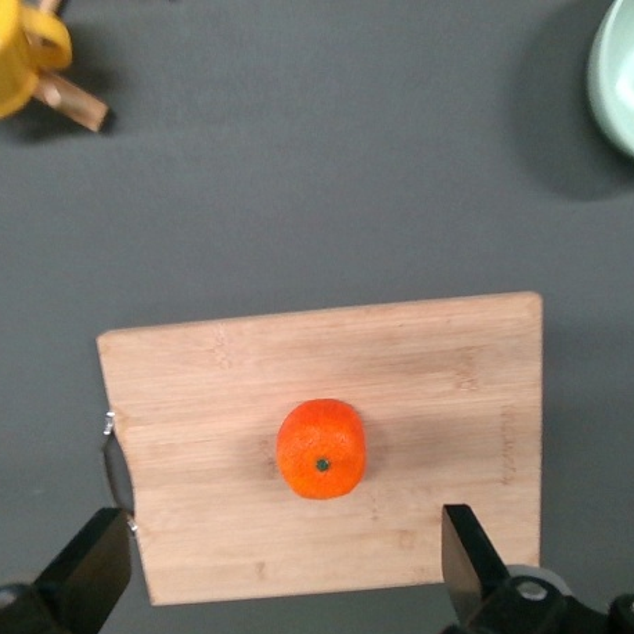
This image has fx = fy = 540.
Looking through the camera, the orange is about 363 mm away.
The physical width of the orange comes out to 63 mm.
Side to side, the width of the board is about 328 mm.
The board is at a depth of 413 mm.
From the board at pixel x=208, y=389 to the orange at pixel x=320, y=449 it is 106 mm.
